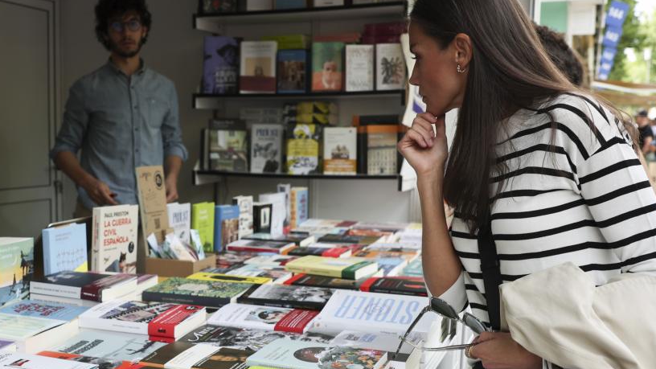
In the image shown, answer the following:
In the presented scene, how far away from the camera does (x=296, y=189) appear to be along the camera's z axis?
135 inches

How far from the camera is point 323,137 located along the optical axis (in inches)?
155

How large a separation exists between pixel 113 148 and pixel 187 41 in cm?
158

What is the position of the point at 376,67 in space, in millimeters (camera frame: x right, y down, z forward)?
(297, -712, 3821)

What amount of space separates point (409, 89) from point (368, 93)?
335 millimetres

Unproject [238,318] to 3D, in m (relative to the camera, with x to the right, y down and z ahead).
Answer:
(-0.23, 0.35, 1.60)

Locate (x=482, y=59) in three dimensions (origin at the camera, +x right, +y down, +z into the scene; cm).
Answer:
(28, -23, 114)

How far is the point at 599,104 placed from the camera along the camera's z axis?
1.09m

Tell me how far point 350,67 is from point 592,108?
2.86m

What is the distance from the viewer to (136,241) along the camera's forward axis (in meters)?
2.17

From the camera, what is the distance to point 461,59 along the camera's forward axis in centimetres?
116

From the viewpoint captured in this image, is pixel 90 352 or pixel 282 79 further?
pixel 282 79

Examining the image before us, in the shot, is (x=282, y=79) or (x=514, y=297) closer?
(x=514, y=297)

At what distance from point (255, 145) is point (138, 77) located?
1.03m

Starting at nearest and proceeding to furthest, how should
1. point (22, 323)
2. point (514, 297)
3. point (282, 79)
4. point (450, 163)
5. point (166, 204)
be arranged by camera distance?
point (514, 297), point (450, 163), point (22, 323), point (166, 204), point (282, 79)

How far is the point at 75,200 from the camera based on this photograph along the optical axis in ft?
16.5

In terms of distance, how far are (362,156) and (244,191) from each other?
1.06 m

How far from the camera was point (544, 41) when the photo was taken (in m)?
2.42

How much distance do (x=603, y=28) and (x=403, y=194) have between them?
19.6 ft

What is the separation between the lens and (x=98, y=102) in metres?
3.20

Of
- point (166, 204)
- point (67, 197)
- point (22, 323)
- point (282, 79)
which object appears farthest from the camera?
point (67, 197)

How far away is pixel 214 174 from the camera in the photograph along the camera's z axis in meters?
4.19

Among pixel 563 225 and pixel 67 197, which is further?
pixel 67 197
